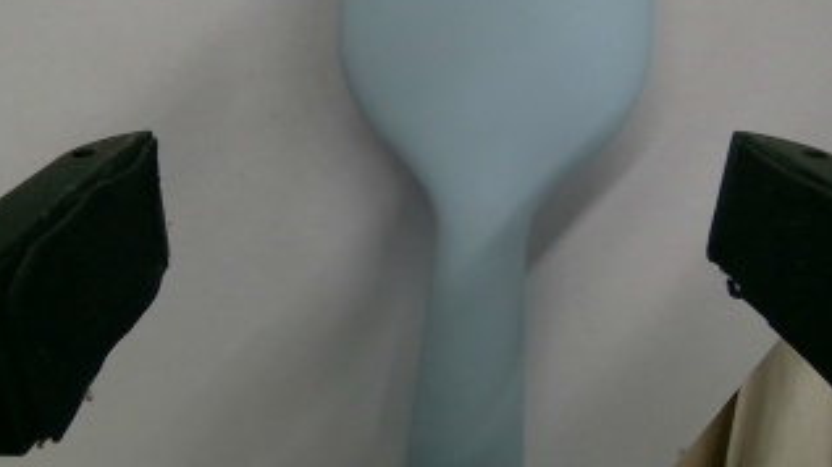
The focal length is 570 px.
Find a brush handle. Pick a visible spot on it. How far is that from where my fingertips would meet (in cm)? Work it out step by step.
Where the fingertips would meet: pixel (452, 162), depth ≈ 11.2 cm
Brush handle: pixel (468, 407), depth ≈ 12.4 cm
Ahead = object depth - fingertip depth = 12.4 - 11.2 = 1.2 cm
Right of the fingertips ≈ 0.5 cm
Down from the fingertips ≈ 5.4 cm
Distance = sqrt(ahead^2 + right^2 + down^2) = sqrt(1.2^2 + 0.5^2 + 5.4^2) = 5.6 cm
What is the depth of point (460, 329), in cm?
12.5
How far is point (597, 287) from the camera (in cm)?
15.3
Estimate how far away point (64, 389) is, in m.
0.07
